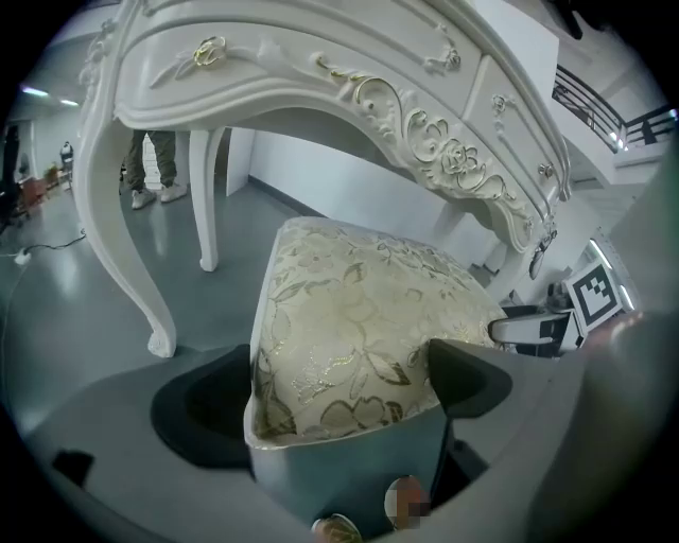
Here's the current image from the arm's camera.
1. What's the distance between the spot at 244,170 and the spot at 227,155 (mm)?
405
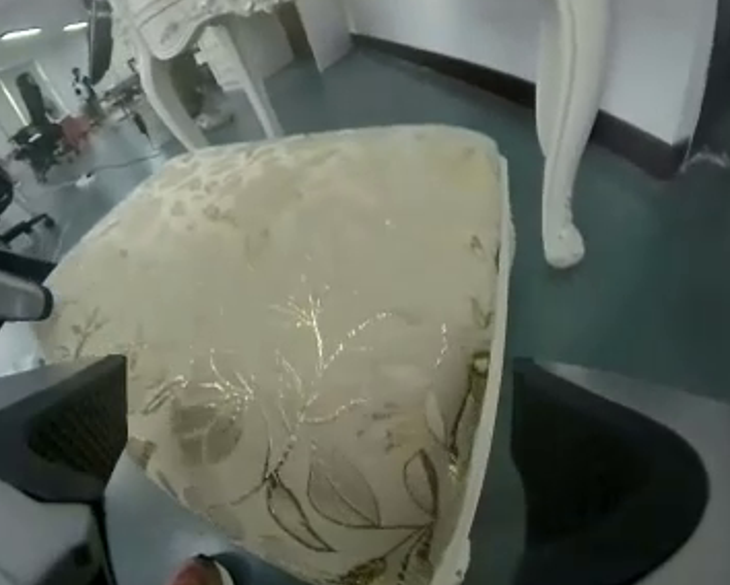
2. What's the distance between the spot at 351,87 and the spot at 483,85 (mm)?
689
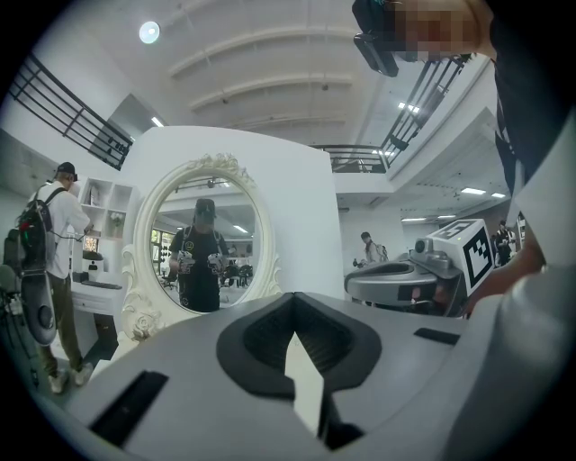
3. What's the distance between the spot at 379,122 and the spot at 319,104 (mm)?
2128
